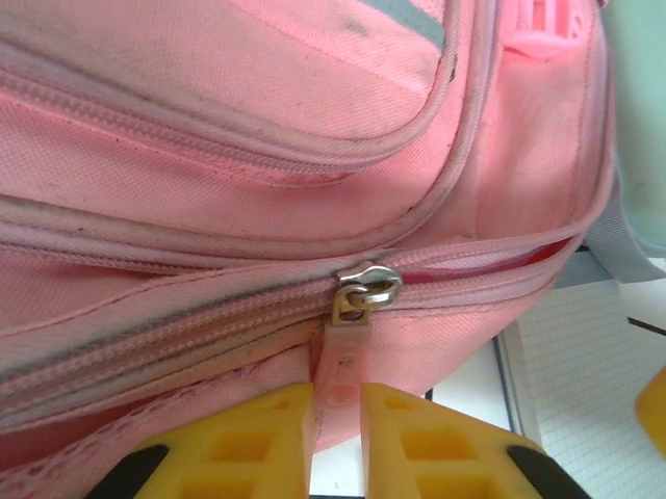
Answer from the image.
Tell me the distance between the camera and the surface at (x=484, y=26).
a: 14.9 centimetres
b: 3.7 centimetres
c: 9.4 centimetres
d: 5.9 centimetres
a: 14.9 centimetres
Tell me the distance between the camera and the surface at (x=51, y=333).
a: 3.6 centimetres
b: 6.7 centimetres
b: 6.7 centimetres
Tell me the distance between the camera and the surface at (x=252, y=387).
a: 4.3 centimetres
b: 6.1 centimetres
c: 3.0 centimetres
d: 8.7 centimetres
d: 8.7 centimetres
Tell me the distance between the camera and the surface at (x=159, y=387).
a: 15.5 centimetres
b: 7.7 centimetres
c: 10.9 centimetres
b: 7.7 centimetres
Tell me the distance between the camera and the surface at (x=532, y=110).
a: 61.6 centimetres
b: 15.3 centimetres
c: 30.7 centimetres
b: 15.3 centimetres
